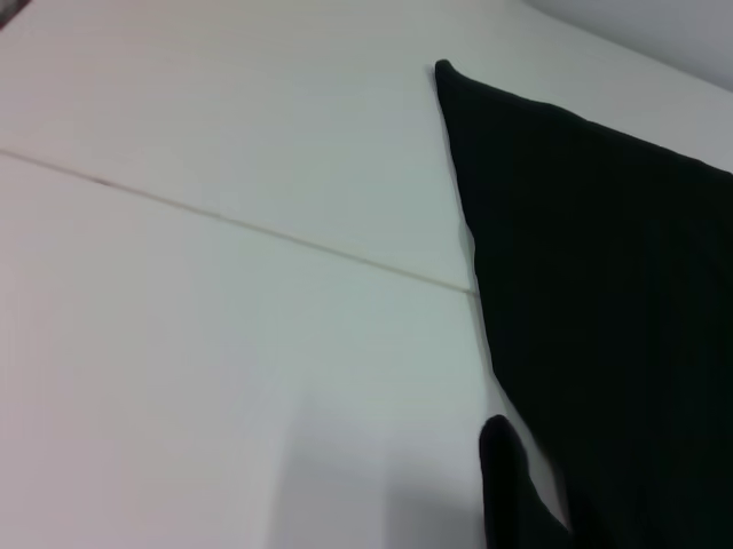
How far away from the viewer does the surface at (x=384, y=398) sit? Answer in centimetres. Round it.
about 28 centimetres

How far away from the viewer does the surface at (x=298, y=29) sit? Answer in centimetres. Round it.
about 53 centimetres

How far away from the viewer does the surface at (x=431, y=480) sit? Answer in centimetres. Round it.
about 26 centimetres

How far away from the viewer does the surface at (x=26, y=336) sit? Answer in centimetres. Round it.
about 24 centimetres

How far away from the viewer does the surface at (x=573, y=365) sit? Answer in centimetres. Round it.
about 34 centimetres

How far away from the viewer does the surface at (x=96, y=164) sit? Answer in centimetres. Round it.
about 32 centimetres

